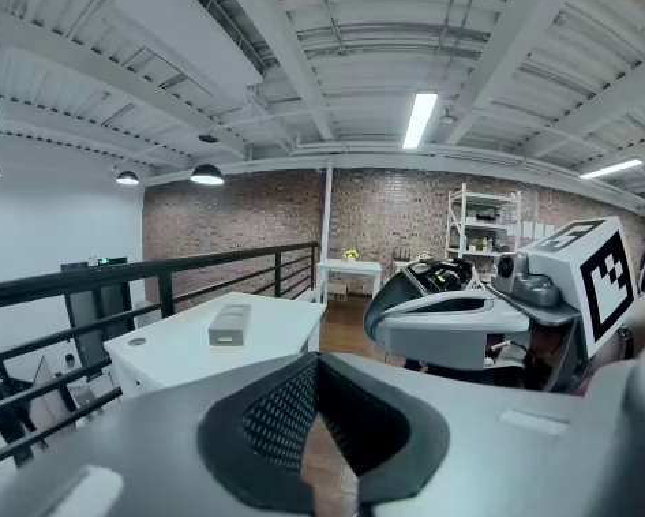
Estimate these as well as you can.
The camera is separated from point column 194, row 168 by 415 centimetres.
The actual distance between point column 308, row 157 and point column 217, row 82 is close to 207 centimetres.
The distance between the lens and point column 217, row 82 is 148 centimetres.
In camera coordinates, point column 502, row 217 has a depth of 254 centimetres.
From the viewpoint of this photo, point column 398, row 220 is 328 centimetres away.
